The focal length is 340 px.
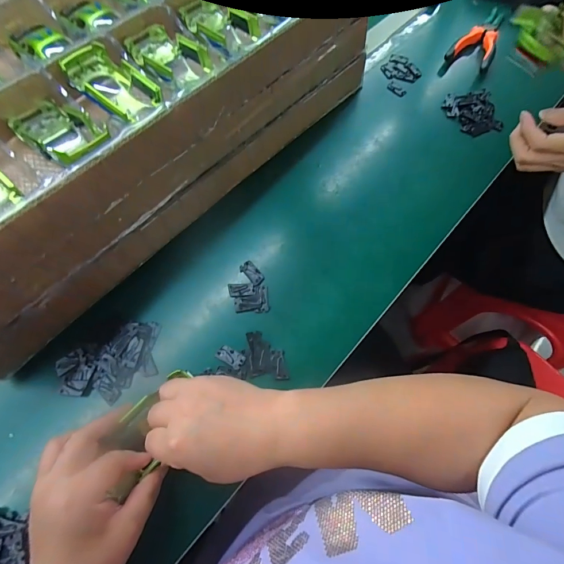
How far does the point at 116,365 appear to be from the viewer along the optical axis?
1.241 ft

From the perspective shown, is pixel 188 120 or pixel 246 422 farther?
pixel 188 120

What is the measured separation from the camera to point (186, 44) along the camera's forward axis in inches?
15.48

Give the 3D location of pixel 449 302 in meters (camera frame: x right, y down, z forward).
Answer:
(0.485, 0.061, 0.986)

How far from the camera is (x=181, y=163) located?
1.220ft

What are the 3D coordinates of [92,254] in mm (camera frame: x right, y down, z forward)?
(-193, -28, 347)

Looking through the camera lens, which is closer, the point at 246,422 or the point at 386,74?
the point at 246,422

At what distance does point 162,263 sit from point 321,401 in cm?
27.7

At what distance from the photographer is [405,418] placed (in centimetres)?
27.5

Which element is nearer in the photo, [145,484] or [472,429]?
[472,429]

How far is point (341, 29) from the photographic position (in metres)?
0.457

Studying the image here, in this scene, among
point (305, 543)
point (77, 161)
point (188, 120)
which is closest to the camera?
point (305, 543)

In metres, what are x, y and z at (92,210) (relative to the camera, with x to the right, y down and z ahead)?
(-0.176, -0.066, 0.316)

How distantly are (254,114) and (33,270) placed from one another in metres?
0.292

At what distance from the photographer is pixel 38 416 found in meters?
0.487

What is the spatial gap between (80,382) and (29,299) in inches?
4.13

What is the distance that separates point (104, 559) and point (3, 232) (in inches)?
10.42

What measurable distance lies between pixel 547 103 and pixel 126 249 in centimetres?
68.0

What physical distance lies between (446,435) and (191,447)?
0.198 m

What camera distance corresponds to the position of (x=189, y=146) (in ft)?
1.193

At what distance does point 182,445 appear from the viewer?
0.868 feet

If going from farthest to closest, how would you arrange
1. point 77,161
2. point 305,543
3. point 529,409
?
point 77,161 > point 529,409 > point 305,543

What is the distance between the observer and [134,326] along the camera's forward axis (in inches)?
15.39
